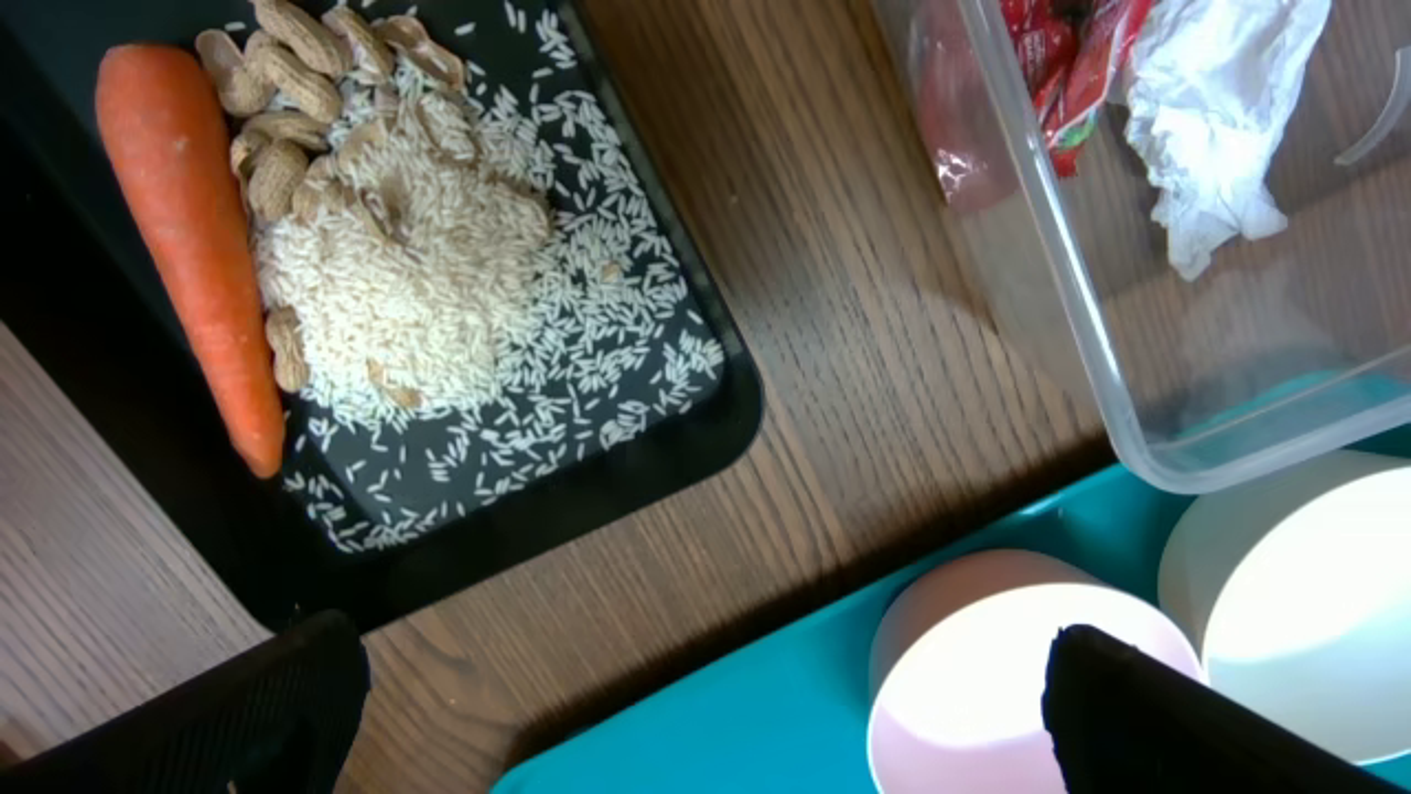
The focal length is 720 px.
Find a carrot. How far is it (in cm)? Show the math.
Pixel: (159, 109)
Edge pixels: (135, 46), (277, 470)
Size in the image = sqrt((277 - 135)^2 + (470 - 46)^2) = 447 px
Actual size: about 13.3 cm
Distance = focal length * actual size / size in the image = 720 * 13.3 / 447 = 21.4 cm
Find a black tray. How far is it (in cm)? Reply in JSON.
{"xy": [84, 309], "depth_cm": 22.4}
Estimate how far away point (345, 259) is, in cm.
22.5
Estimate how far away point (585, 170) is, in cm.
23.1
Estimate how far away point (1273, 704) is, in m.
0.267
